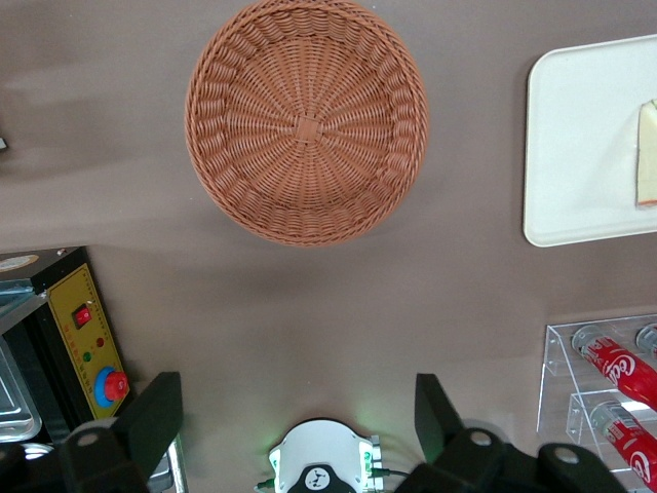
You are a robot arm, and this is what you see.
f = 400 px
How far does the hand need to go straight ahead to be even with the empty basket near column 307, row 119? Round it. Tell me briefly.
Around 38 cm to go.
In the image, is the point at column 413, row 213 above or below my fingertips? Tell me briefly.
In the image, the point at column 413, row 213 is above the fingertips.
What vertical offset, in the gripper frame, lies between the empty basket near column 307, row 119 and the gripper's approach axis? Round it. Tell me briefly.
Roughly 16 cm up.
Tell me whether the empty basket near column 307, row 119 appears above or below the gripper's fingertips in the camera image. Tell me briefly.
The empty basket near column 307, row 119 appears above the gripper's fingertips in the camera image.
